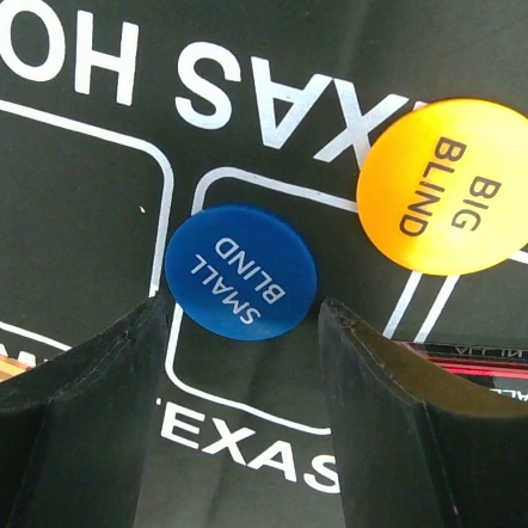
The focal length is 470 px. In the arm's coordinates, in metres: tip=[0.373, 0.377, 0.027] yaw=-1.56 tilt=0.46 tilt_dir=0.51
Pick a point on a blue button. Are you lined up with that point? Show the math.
Blue button: at (240, 270)
Going straight down, the gripper lands at: (243, 302)
Gap right in the picture ≈ -0.001 m
Gap up in the picture ≈ 0.012 m
Picture right, in the arm's axes = (cos(yaw), sin(yaw)) = (cos(-1.56), sin(-1.56)) = (0.011, -1.000)
Picture up, in the arm's axes = (-sin(yaw), cos(yaw)) = (1.000, 0.011)
Move = gap right · picture right + gap up · picture up = -0.001 · (0.011, -1.000) + 0.012 · (1.000, 0.011) = (0.012, 0.001) m
New position = tip + move = (0.373, 0.377) + (0.012, 0.001) = (0.385, 0.378) m
Distance to move = √(0.012² + 0.001²) = 0.012 m
Lined up (within 0.02 m)? 0.012 < 0.02, so yes
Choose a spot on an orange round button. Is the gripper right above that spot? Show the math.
Orange round button: at (458, 180)
Going straight down, the gripper lands at: (243, 302)
Gap right in the picture ≈ 0.057 m
Gap up in the picture ≈ 0.046 m
Picture right, in the arm's axes = (cos(yaw), sin(yaw)) = (cos(-1.56), sin(-1.56)) = (0.011, -1.000)
Picture up, in the arm's axes = (-sin(yaw), cos(yaw)) = (1.000, 0.011)
Move = gap right · picture right + gap up · picture up = 0.057 · (0.011, -1.000) + 0.046 · (1.000, 0.011) = (0.047, -0.056) m
New position = tip + move = (0.373, 0.377) + (0.047, -0.056) = (0.420, 0.321) m
Distance to move = √(0.047² + (-0.056)²) = 0.073 m
Lined up (within 0.02 m)? 0.073 ≥ 0.02, so no
